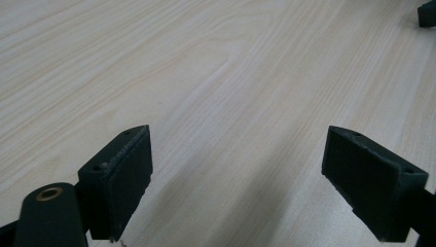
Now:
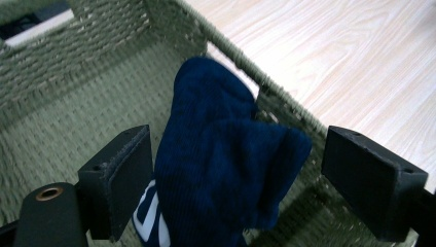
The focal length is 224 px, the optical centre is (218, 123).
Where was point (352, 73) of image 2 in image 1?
[239, 100]
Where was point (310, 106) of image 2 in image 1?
hidden
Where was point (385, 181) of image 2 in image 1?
on the gripper
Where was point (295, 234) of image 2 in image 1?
out of view
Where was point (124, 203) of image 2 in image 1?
on the gripper
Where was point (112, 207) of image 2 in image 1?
on the gripper
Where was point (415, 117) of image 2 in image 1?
hidden
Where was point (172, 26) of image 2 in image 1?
out of view
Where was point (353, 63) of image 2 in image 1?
[240, 77]
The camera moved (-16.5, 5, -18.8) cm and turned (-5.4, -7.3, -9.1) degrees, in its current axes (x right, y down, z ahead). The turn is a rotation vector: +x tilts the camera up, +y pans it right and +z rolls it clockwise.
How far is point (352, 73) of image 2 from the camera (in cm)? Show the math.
Match in image 1: (239, 100)
Lens distortion: small
With the camera's turn undone = (239, 100) rotated by (5.4, 7.3, 9.1) degrees = (274, 84)
Parallax in x = 274 - 352 = -78 px
Pixels from centre = 274 - 218 = 56 px
Depth = (focal length · move right - pixels from centre · move ahead) / parallax = (224 · (-16.5) - 56 · (-18.8)) / (-78) = (-3696 - (-1052.8)) / (-78) = -2643.2 / (-78) = 33.9 cm
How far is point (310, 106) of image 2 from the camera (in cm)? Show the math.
Match in image 1: hidden, so can't triangulate
Depth by eye ≈ 31.2 cm
